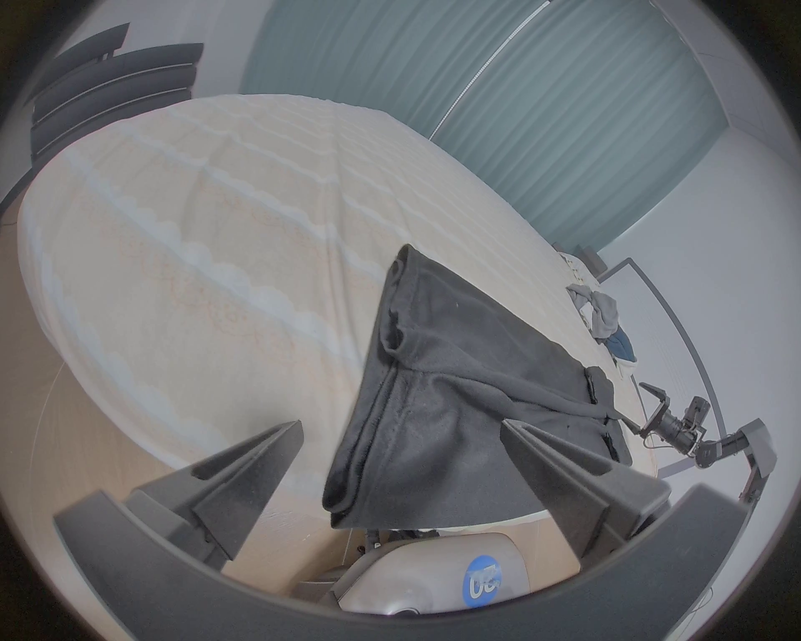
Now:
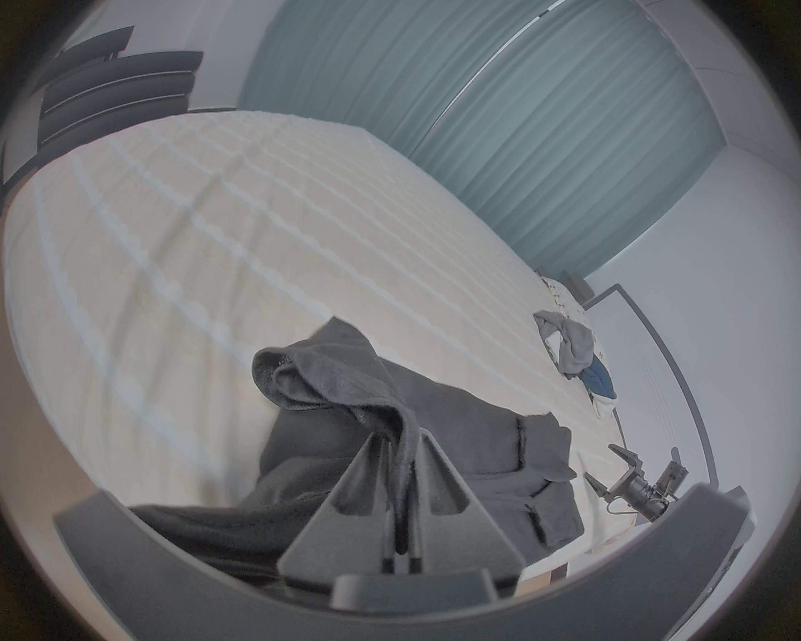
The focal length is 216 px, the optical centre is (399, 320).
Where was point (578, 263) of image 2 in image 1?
[590, 238]
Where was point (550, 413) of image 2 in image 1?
[599, 367]
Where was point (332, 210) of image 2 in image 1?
[431, 198]
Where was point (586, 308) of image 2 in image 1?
[600, 281]
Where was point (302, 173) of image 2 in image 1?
[389, 161]
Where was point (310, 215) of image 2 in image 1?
[422, 202]
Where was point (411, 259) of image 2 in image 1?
[492, 242]
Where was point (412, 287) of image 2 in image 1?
[504, 267]
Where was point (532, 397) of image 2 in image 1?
[584, 355]
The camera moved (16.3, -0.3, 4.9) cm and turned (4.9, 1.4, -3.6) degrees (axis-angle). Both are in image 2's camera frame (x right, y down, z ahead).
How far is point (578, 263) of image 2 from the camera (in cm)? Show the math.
Same point in image 1: (590, 238)
Lens distortion: too large to triangulate
Depth: about 147.1 cm
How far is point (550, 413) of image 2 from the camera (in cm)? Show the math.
Same point in image 1: (599, 367)
Lens distortion: too large to triangulate
Depth: about 33.5 cm
